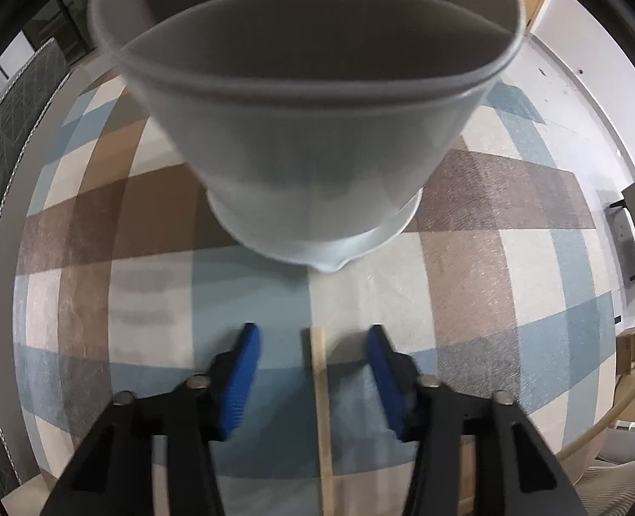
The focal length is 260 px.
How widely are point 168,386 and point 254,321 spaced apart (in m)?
0.063

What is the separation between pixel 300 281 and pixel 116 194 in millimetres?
149

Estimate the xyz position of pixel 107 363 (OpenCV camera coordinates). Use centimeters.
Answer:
(-12.9, 6.3, 11.3)

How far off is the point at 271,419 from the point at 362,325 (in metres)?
0.066

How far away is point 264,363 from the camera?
0.392ft

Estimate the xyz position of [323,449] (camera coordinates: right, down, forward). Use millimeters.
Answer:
(3, 95, 107)

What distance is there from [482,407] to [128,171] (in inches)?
9.52

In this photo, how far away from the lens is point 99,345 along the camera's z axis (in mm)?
116

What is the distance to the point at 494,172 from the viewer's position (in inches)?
6.23

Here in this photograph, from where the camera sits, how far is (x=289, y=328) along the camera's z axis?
125mm

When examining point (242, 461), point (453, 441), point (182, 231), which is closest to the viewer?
point (453, 441)

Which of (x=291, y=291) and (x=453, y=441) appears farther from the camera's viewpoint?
(x=291, y=291)

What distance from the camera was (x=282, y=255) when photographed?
11.6 centimetres

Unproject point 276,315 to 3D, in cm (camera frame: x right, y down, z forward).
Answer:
(-2.0, 2.8, 12.6)

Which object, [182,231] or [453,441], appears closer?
[453,441]

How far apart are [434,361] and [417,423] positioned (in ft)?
0.223

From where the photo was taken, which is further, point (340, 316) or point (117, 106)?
point (117, 106)

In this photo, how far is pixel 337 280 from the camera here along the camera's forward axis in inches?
5.21

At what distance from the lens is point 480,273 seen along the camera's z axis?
0.444 feet

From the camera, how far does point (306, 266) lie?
134 mm

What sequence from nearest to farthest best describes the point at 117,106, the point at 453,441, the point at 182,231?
1. the point at 453,441
2. the point at 182,231
3. the point at 117,106

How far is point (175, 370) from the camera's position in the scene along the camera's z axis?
11.6 centimetres

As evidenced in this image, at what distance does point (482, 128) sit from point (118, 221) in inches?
11.33
